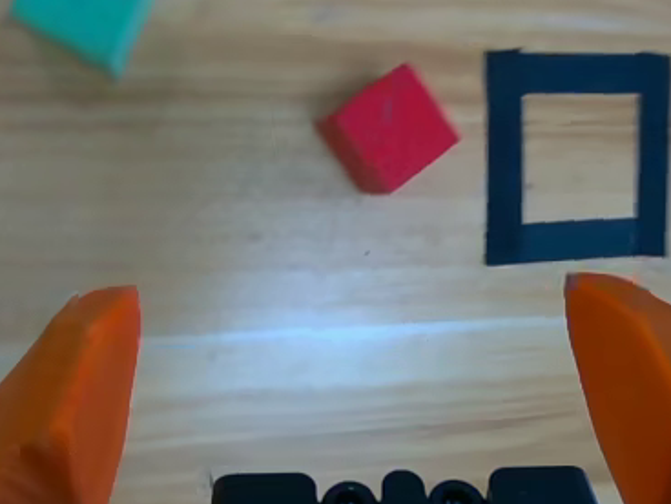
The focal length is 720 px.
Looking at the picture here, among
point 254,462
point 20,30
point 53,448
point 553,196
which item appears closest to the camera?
point 53,448

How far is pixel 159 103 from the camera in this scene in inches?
12.45

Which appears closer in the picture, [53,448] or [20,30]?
[53,448]

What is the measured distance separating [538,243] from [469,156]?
5.7cm

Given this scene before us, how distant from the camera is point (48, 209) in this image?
12.15 inches

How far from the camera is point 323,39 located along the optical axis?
0.33m

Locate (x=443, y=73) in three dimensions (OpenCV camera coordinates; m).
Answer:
(0.051, -0.084, 0.344)

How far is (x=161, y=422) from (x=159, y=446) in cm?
1.1

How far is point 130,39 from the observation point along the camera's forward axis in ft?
0.96

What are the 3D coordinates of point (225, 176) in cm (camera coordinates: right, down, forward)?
(-5.0, -3.4, 32.5)

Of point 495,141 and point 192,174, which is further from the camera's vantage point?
point 495,141

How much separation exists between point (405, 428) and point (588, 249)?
0.423 ft

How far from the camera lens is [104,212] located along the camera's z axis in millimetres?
314

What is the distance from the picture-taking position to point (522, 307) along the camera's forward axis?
36.2cm

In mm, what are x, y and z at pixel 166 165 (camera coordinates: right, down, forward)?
(-75, -39, 319)

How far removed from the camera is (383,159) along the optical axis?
29.7cm

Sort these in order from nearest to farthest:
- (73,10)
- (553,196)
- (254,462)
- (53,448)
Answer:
(53,448)
(73,10)
(254,462)
(553,196)

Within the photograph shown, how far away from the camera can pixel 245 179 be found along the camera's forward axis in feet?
1.07

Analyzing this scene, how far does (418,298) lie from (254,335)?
8.1cm

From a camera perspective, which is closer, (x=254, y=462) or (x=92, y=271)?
(x=92, y=271)

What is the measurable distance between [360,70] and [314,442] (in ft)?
0.58

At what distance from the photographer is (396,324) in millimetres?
348

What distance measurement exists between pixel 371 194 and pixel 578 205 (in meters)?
0.11
